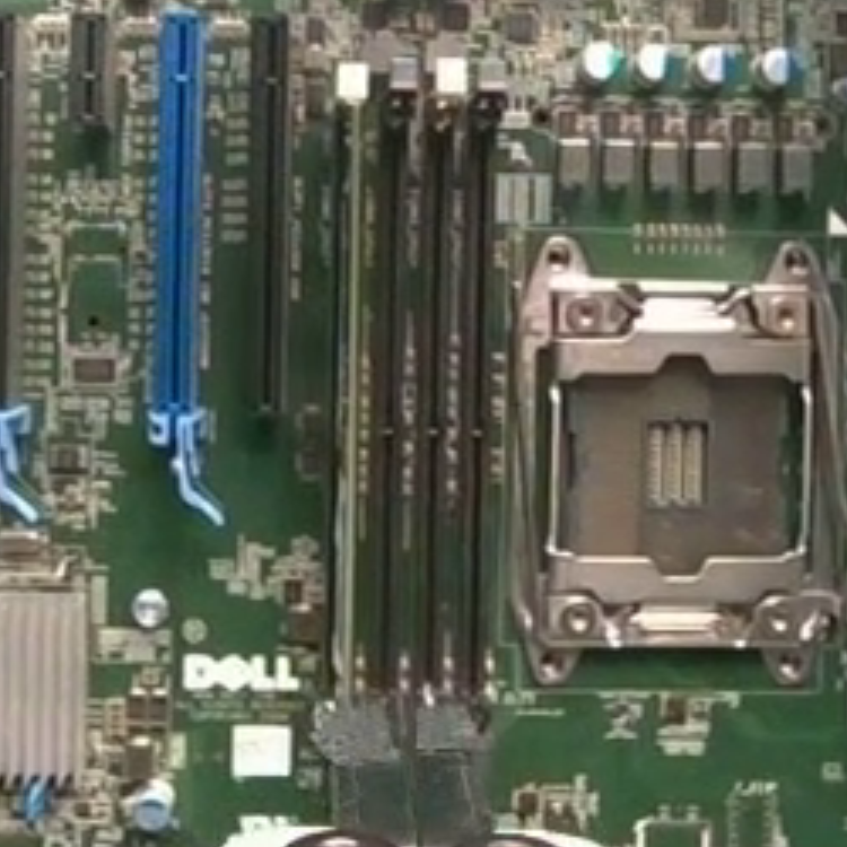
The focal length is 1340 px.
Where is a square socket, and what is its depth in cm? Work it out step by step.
Position in the image: (675, 448)
Opposite edges: (675, 282), (675, 648)
Size in pixels = 648 - 282 = 366 px
Real size ≈ 8.4 cm
Distance = focal length * real size / size in pixels = 1340 * 8.4 / 366 = 30.8 cm
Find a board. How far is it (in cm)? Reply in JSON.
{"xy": [86, 381], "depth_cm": 30.9}
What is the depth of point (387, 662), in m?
0.307
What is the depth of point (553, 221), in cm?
31.3
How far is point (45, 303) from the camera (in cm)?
31.0
